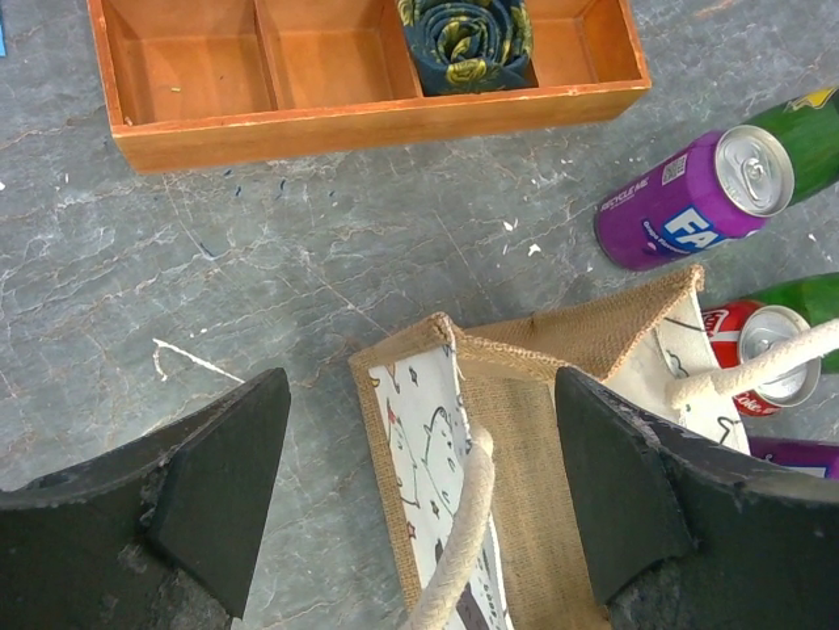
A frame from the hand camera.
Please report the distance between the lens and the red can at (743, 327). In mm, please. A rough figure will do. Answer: 265 mm from the camera.
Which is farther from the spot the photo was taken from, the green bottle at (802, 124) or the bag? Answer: The green bottle is more distant.
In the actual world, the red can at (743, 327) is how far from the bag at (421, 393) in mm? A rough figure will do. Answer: Looks like 173 mm.
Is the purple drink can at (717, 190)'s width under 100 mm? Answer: Yes
